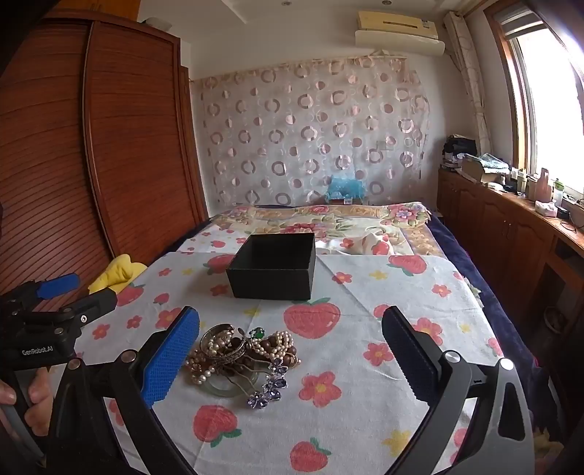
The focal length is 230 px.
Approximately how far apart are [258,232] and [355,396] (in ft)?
3.83

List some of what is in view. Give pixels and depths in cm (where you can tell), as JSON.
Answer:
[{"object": "purple flower clip", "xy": [268, 387], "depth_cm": 19.6}, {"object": "pale green bangle", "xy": [224, 388]}, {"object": "metal bangle", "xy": [223, 342]}]

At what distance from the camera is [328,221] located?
1329 millimetres

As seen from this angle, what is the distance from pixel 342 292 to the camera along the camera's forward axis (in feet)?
1.12

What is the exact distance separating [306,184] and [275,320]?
6.532 ft

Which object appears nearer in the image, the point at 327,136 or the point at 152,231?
the point at 152,231

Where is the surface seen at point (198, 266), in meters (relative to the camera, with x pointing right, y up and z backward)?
(-0.203, -0.045, -0.463)

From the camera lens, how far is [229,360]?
0.22 metres

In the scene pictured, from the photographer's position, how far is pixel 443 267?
357mm

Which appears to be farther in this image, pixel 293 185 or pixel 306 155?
pixel 293 185

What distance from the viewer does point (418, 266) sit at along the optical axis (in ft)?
1.22

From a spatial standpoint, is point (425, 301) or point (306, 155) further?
point (306, 155)

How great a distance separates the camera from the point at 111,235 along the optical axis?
0.75 m

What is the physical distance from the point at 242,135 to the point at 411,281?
2.16 m

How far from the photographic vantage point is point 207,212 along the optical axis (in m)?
2.47

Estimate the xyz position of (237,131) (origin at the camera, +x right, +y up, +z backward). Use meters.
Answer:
(-0.540, 1.152, -2.004)

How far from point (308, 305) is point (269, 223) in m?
1.12

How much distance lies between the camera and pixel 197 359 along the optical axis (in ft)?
0.76
